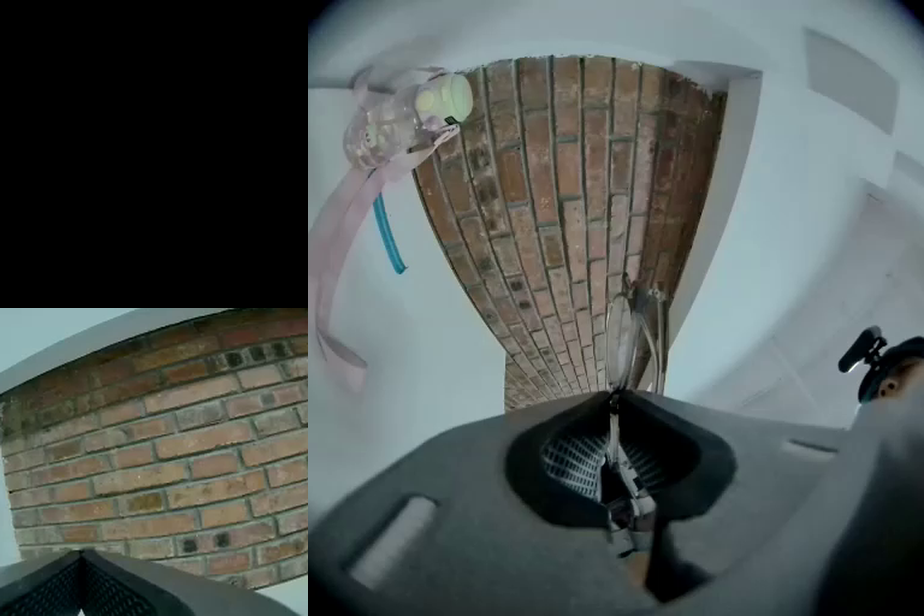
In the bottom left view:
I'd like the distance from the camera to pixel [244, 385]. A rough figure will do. 51 centimeters
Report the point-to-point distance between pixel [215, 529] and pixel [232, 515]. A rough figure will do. 5 centimeters
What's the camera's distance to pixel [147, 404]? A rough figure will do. 52 centimeters
